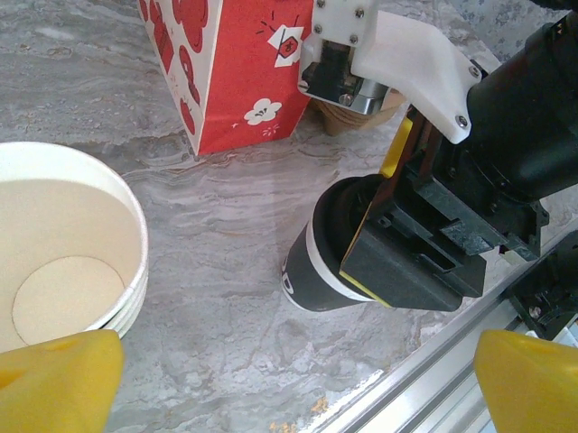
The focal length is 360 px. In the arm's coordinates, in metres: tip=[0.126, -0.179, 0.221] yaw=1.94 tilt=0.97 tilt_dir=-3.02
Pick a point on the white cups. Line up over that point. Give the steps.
White cups: pixel (63, 262)
Going straight down, the gripper lands at: (206, 382)
Gap right in the image: about -0.105 m
Gap up in the image: about 0.065 m
Image right, in the arm's axes = (cos(yaw), sin(yaw)) = (cos(1.94), sin(1.94)) = (-0.361, 0.933)
Image up, in the arm's axes = (-sin(yaw), cos(yaw)) = (-0.933, -0.361)
Move = gap right * image right + gap up * image up = -0.105 * (-0.361, 0.933) + 0.065 * (-0.933, -0.361) = (-0.023, -0.121) m
New position = tip + move = (0.126, -0.179) + (-0.023, -0.121) = (0.103, -0.300) m
Distance to move = sqrt((-0.023)^2 + (-0.121)^2) = 0.123 m
Lined up to begin with (within 0.02 m)? 0.123 >= 0.02, so no
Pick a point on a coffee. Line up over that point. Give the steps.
Coffee: pixel (316, 266)
Going straight down, the gripper lands at: (206, 382)
Gap right in the image: about 0.052 m
Gap up in the image: about 0.067 m
Image right, in the arm's axes = (cos(yaw), sin(yaw)) = (cos(1.94), sin(1.94)) = (-0.361, 0.933)
Image up, in the arm's axes = (-sin(yaw), cos(yaw)) = (-0.933, -0.361)
Move = gap right * image right + gap up * image up = 0.052 * (-0.361, 0.933) + 0.067 * (-0.933, -0.361) = (-0.081, 0.024) m
New position = tip + move = (0.126, -0.179) + (-0.081, 0.024) = (0.045, -0.155) m
Distance to move = sqrt((-0.081)^2 + 0.024^2) = 0.084 m
Lined up to begin with (within 0.02 m)? 0.084 >= 0.02, so no
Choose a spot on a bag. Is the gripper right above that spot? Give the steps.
Bag: pixel (230, 63)
Going straight down, the gripper lands at: (206, 382)
Gap right in the image: about -0.021 m (as if seen from straight overhead; perspective puts the point's pixel right of the landing spot)
Gap up in the image: about 0.209 m
Image right, in the arm's axes = (cos(yaw), sin(yaw)) = (cos(1.94), sin(1.94)) = (-0.361, 0.933)
Image up, in the arm's axes = (-sin(yaw), cos(yaw)) = (-0.933, -0.361)
Move = gap right * image right + gap up * image up = -0.021 * (-0.361, 0.933) + 0.209 * (-0.933, -0.361) = (-0.187, -0.095) m
New position = tip + move = (0.126, -0.179) + (-0.187, -0.095) = (-0.061, -0.274) m
Distance to move = sqrt((-0.187)^2 + (-0.095)^2) = 0.210 m
Lined up (within 0.02 m)? 0.210 >= 0.02, so no
